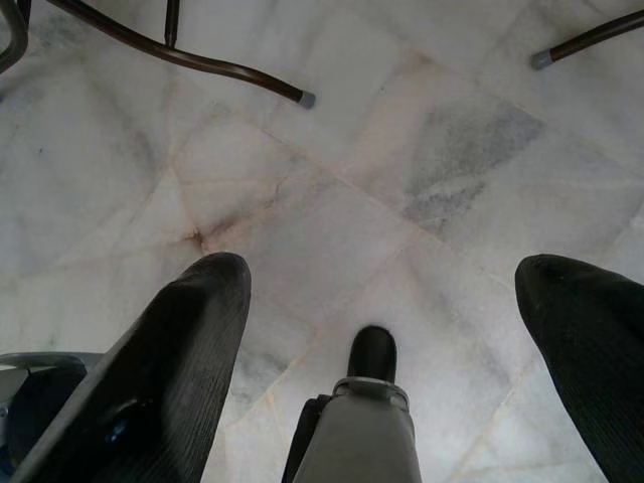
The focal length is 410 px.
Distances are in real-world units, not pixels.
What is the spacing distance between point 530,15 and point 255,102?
0.489 metres

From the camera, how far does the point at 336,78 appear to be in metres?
0.711

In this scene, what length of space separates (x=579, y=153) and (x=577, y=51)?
0.153 m

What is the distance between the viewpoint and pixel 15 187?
0.808 metres

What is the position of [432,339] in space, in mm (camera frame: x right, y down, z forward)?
(169, 156, 630)

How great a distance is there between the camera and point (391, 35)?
27.83 inches

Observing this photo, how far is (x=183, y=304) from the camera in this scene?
0.231ft

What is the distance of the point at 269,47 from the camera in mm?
736

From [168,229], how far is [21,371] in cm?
42.7

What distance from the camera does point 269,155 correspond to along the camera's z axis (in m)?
0.710

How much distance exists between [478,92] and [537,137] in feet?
0.395

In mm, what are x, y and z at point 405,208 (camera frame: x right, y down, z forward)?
(134, -49, 663)

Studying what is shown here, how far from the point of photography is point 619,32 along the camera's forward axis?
22.69 inches

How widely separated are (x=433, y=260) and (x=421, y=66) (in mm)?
331

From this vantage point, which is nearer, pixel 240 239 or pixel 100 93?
pixel 240 239

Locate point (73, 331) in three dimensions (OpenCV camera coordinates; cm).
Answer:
(-44.6, 16.6, 72.6)

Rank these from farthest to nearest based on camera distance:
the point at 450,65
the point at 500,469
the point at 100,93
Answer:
the point at 100,93
the point at 450,65
the point at 500,469

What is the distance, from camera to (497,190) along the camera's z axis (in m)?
0.647

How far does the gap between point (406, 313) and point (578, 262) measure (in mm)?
570

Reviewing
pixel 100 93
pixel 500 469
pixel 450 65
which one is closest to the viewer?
pixel 500 469

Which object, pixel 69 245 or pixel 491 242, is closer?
pixel 491 242

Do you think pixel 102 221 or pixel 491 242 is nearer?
pixel 491 242

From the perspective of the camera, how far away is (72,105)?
0.811 meters
